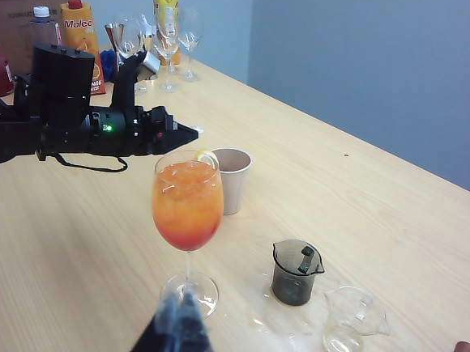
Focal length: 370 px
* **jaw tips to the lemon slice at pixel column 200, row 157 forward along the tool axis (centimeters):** 27.6
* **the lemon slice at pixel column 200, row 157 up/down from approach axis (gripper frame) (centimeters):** down 12.7
